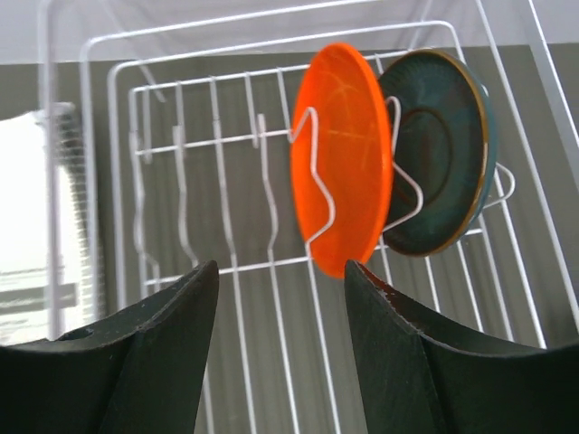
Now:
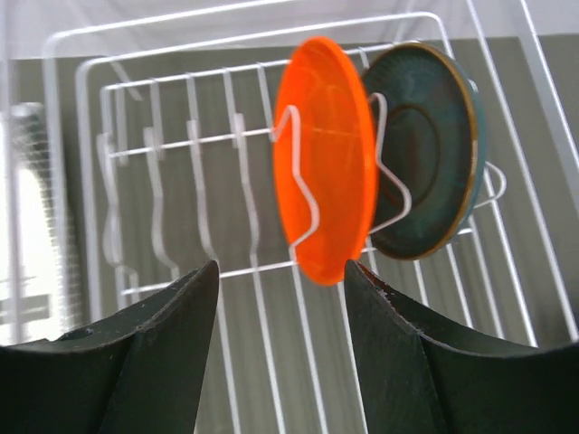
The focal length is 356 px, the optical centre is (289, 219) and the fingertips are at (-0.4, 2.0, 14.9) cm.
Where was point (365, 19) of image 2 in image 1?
[381, 27]
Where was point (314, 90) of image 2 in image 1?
[332, 94]
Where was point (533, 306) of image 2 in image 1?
[541, 305]
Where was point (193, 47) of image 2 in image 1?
[215, 52]
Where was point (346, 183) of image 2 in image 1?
[362, 180]
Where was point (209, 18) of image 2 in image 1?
[232, 25]
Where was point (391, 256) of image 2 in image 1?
[402, 253]
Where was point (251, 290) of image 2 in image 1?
[268, 284]
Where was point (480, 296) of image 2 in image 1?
[490, 293]
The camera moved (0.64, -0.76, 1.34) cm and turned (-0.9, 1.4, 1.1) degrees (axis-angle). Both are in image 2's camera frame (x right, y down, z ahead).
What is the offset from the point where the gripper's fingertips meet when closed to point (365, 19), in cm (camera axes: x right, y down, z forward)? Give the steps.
In image 1: (381, 27)
Lens distortion: small
Corrected for the turn = (381, 27) rotated by (0.9, -1.4, -1.1) degrees = (369, 19)
Disparity in x = 369 - 365 = 4 px, too small to triangulate
Depth by eye ≈ 29.5 cm
Right of the camera ≈ 6.4 cm
Down from the camera ≈ -16.8 cm
Offset = (right, down, depth) - fingertips = (6.4, -16.8, 29.5) - (-0.4, 2.0, 14.9) = (6.8, -18.8, 14.6) cm
Would the fingertips close on that exact spot? no
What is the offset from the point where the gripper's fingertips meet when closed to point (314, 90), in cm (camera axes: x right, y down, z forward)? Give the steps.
In image 1: (332, 94)
Lens distortion: small
Corrected for the turn = (332, 94) rotated by (0.9, -1.4, -1.1) degrees = (321, 87)
Disparity in x = 321 - 314 = 7 px, too small to triangulate
Depth by eye ≈ 22.7 cm
Right of the camera = (x - centre x) × depth / focal length = (314 - 289) × 22.7 / 356 = 1.6 cm
Down from the camera = (y - centre y) × depth / focal length = (90 - 219) × 22.7 / 356 = -8.2 cm
Offset = (right, down, depth) - fingertips = (1.6, -8.2, 22.7) - (-0.4, 2.0, 14.9) = (2.0, -10.2, 7.8) cm
Would the fingertips close on that exact spot? no
